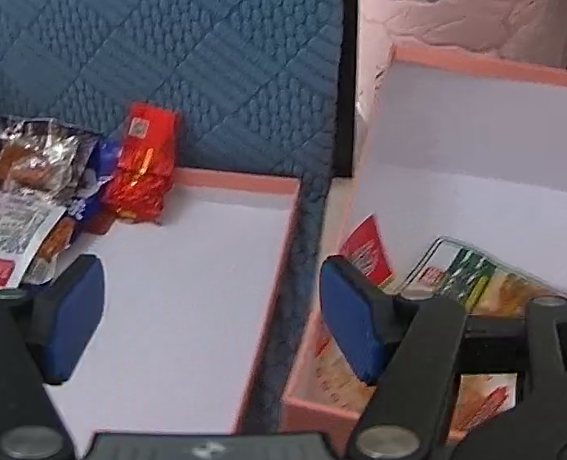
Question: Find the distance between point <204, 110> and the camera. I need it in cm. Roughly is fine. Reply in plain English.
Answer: The distance from the camera to point <204, 110> is 48 centimetres.

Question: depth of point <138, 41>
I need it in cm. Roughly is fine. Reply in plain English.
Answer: Point <138, 41> is at a depth of 45 centimetres.

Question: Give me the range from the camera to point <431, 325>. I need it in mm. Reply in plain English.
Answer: Relative to the camera, point <431, 325> sits at a depth of 91 millimetres.

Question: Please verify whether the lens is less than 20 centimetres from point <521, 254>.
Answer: no

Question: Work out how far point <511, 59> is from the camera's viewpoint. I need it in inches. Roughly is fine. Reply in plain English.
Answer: In camera coordinates, point <511, 59> has a depth of 39 inches.

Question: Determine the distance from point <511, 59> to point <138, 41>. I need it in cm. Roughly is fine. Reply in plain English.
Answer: The real-world distance between point <511, 59> and point <138, 41> is approximately 77 centimetres.

